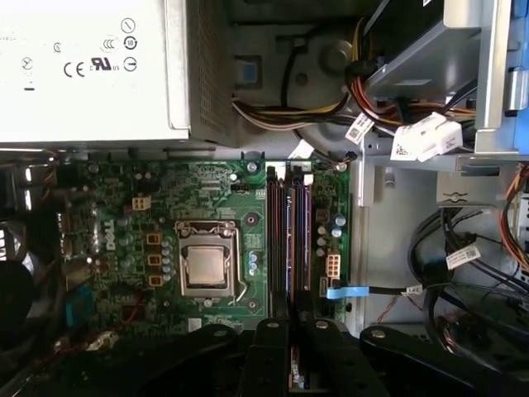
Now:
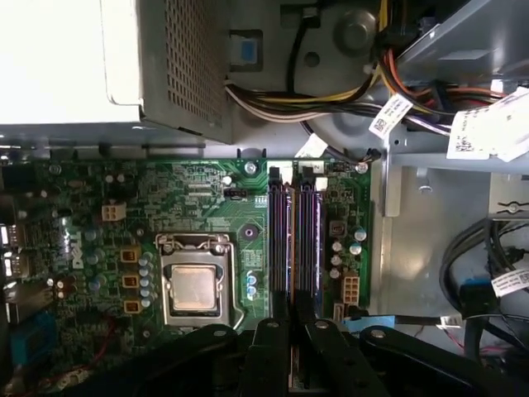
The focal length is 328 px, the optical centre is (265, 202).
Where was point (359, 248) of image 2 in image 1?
[339, 232]
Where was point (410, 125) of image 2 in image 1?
[379, 133]
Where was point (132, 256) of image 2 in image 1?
[156, 239]
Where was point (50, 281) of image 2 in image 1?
[88, 260]
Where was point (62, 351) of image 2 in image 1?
[97, 317]
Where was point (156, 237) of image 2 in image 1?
[175, 224]
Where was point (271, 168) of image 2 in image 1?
[268, 167]
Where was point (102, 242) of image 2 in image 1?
[130, 228]
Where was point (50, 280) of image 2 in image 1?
[88, 259]
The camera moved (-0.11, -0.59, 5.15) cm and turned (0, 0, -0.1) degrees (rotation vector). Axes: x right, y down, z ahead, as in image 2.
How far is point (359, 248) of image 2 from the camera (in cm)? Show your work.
In image 1: (339, 232)
Lens distortion: small
Corrected for the turn = (339, 232) rotated by (0, 0, 0.1) degrees = (339, 232)
Parallax in x = 339 − 359 = -20 px
Pixels from centre = 339 − 265 = 74 px
Depth = (focal length × move right − pixels from centre × move ahead) / parallax = (328 × (-0.11) − 74 × 5.15) / (-20) = (-36.08 − 381.1) / (-20) = -417.18 / (-20) = 20.9 cm
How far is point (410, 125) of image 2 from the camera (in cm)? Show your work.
In image 1: (379, 133)
Lens distortion: small
Corrected for the turn = (379, 133) rotated by (0, 0, 0.1) degrees = (379, 133)
Parallax in x = 379 − 410 = -31 px
Pixels from centre = 379 − 265 = 114 px
Depth = (focal length × move right − pixels from centre × move ahead) / parallax = (328 × (-0.11) − 114 × 5.15) / (-31) = (-36.08 − 587.1) / (-31) = -623.18 / (-31) = 20.1 cm
